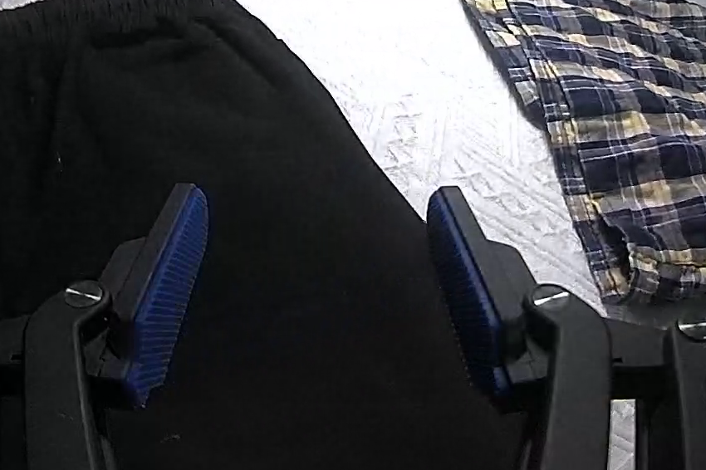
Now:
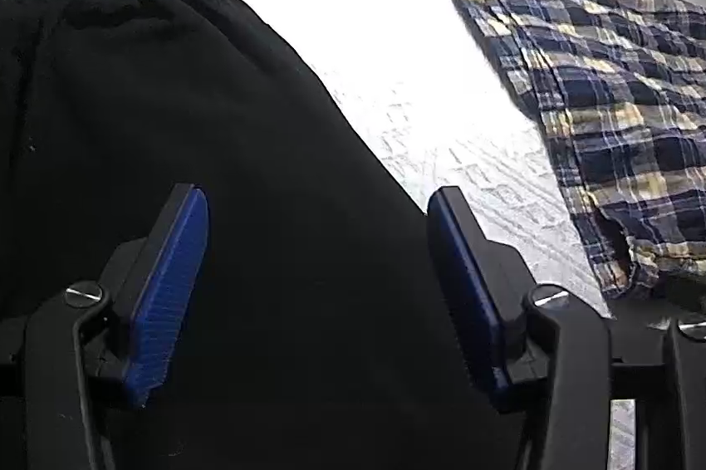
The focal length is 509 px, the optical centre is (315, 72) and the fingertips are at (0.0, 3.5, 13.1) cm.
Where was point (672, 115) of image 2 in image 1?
[680, 122]
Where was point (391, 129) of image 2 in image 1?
[397, 140]
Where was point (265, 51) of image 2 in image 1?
[275, 67]
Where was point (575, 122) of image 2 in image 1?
[581, 131]
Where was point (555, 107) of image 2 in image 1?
[561, 117]
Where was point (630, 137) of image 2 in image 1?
[636, 145]
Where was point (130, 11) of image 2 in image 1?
[147, 32]
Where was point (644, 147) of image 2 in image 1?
[650, 155]
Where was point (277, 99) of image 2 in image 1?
[285, 112]
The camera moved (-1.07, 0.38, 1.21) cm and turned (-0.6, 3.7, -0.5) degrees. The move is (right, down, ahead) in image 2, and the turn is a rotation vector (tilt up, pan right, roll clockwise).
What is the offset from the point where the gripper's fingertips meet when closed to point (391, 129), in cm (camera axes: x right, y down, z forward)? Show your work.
Same point in image 1: (397, 140)
Lens distortion: small
With the camera's turn undone = (397, 140) rotated by (0.6, -3.7, 0.5) degrees = (363, 135)
Shift in x = 363 - 391 = -28 px
Pixels from centre = 363 - 315 = 48 px
Depth = (focal length × move right - pixels from centre × move ahead) / shift = (509 × (-1.07) - 48 × 1.21) / (-28) = (-544.63 - 58.08) / (-28) = -602.71 / (-28) = 21.5 cm
Right of the camera = (x - centre x) × depth / focal length = (391 - 315) × 21.5 / 509 = 3.2 cm
Down from the camera = (y - centre y) × depth / focal length = (129 - 72) × 21.5 / 509 = 2.4 cm
From the fingertips = (right, down, depth) - fingertips = (3.2, 2.4, 21.5) - (0.0, 3.5, 13.1) = (3.2, -1.1, 8.4) cm
Would closing now pinch that exact spot? no
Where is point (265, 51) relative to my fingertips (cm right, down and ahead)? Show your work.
Same point in image 1: (275, 67)
Lens distortion: small
With the camera's turn undone = (275, 67) rotated by (0.6, -3.7, 0.5) degrees = (242, 61)
Shift in x = 242 - 265 = -23 px
Pixels from centre = 242 - 315 = -73 px
Depth = (focal length × move right - pixels from centre × move ahead) / shift = (509 × (-1.07) - (-73) × 1.21) / (-23) = (-544.63 - (-88.33)) / (-23) = -456.3 / (-23) = 19.8 cm
Right of the camera = (x - centre x) × depth / focal length = (265 - 315) × 19.8 / 509 = -1.9 cm
Down from the camera = (y - centre y) × depth / focal length = (51 - 72) × 19.8 / 509 = -0.8 cm
From the fingertips = (right, down, depth) - fingertips = (-1.9, -0.8, 19.8) - (0.0, 3.5, 13.1) = (-1.9, -4.3, 6.7) cm
Would closing now pinch that exact spot? no
